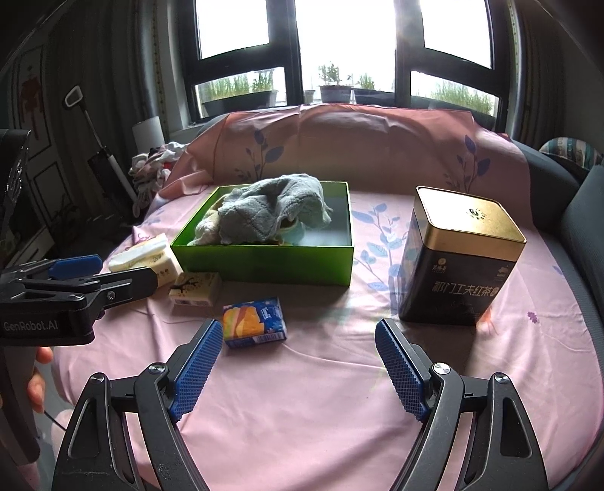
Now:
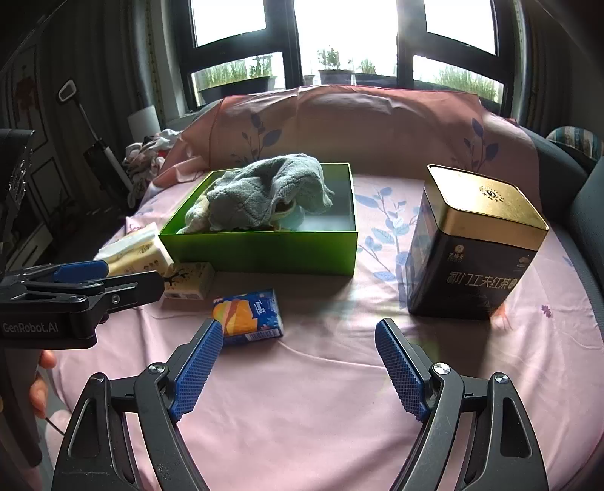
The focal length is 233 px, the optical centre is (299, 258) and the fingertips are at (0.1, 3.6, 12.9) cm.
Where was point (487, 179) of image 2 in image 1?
[471, 198]
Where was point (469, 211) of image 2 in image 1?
[450, 229]
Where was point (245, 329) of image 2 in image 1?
[252, 332]
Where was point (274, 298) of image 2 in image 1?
[278, 305]
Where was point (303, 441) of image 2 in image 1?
[305, 432]
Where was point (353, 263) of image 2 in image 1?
[349, 275]
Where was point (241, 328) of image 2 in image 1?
[249, 331]
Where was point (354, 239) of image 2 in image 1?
[350, 253]
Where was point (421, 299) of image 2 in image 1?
[410, 307]
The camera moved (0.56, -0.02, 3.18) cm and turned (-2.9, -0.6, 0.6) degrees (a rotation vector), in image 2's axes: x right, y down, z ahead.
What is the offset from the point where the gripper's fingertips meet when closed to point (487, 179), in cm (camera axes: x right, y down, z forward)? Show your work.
Same point in image 1: (471, 198)
Lens distortion: too large to triangulate
Depth ≈ 18.3 cm
Right of the camera ≈ 20.5 cm
Down from the camera ≈ -8.6 cm
From the fingertips = (right, down, depth) - fingertips = (20.5, -8.6, 18.3) - (0.1, 3.6, 12.9) = (20.4, -12.2, 5.4) cm
Between the fingers? no
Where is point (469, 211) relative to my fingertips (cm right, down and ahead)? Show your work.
Same point in image 1: (450, 229)
Lens distortion: too large to triangulate
Depth ≈ 14.3 cm
Right of the camera ≈ 13.2 cm
Down from the camera ≈ -3.7 cm
From the fingertips = (right, down, depth) - fingertips = (13.2, -3.7, 14.3) - (0.1, 3.6, 12.9) = (13.1, -7.3, 1.4) cm
Between the fingers? no
